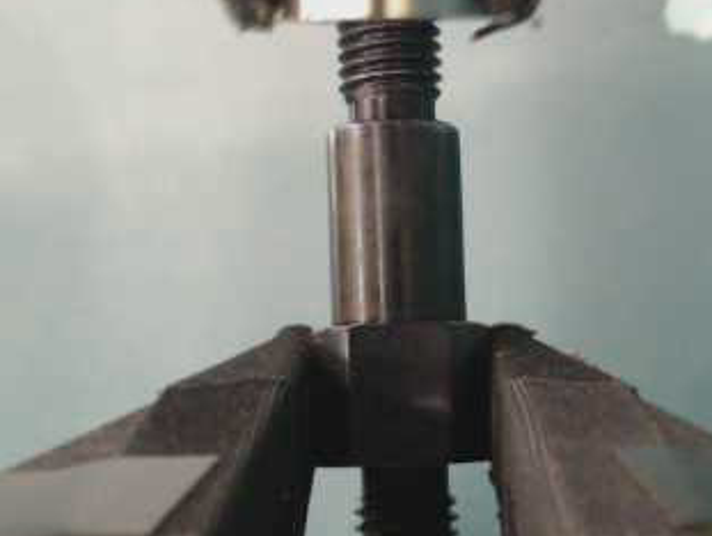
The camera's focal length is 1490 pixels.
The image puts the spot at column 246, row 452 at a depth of 4.4 inches.
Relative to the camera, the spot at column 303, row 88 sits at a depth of 11.6 inches.
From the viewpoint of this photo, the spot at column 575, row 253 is 10.3 inches away.
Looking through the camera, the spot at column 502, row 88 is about 10.9 inches away.
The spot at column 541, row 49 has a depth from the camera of 11.0 inches.
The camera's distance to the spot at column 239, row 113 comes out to 11.7 inches.
